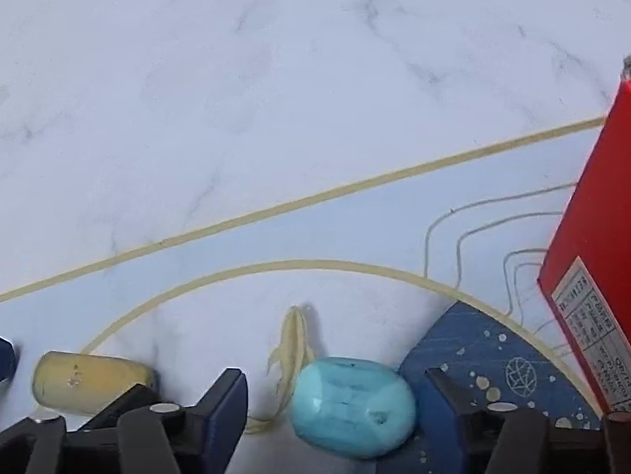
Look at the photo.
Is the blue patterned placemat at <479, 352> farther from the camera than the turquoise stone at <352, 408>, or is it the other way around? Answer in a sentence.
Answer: The blue patterned placemat is the farther one.
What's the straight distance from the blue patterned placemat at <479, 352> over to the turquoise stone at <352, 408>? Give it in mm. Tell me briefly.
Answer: About 49 millimeters, straight-line.
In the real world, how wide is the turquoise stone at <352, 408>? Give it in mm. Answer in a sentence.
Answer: It measures about 35 millimeters.
